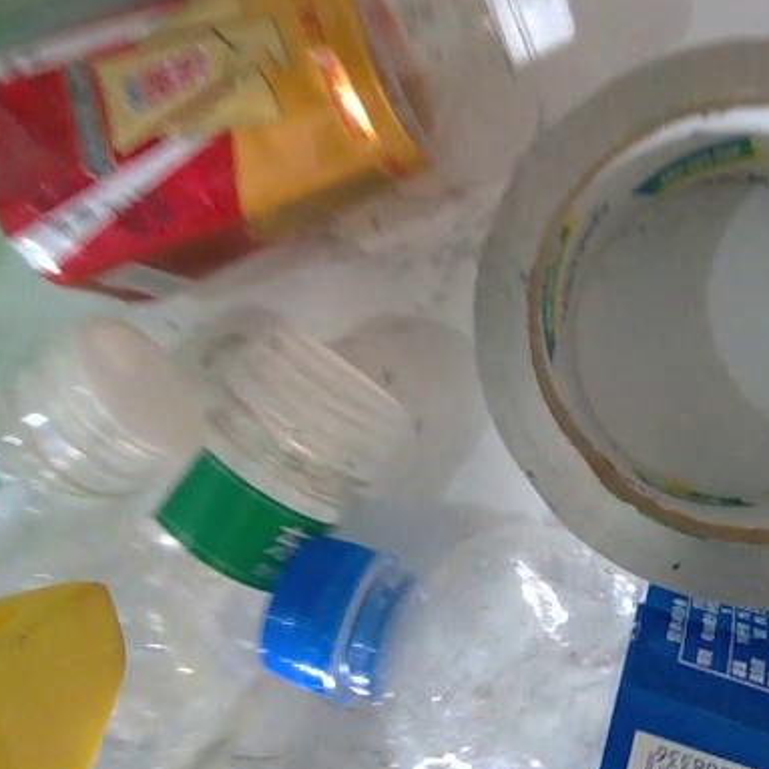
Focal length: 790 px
Operator: Would pulling the red-yellow bottle at (203, 117) toward the blue cap at (334, 619) mean dragging it to the left in the image?
Robot: no
Operator: If this photo were rotated 90 degrees clockwise, would the blue cap at (334, 619) be above or below the red-yellow bottle at (203, 117)?
Robot: below
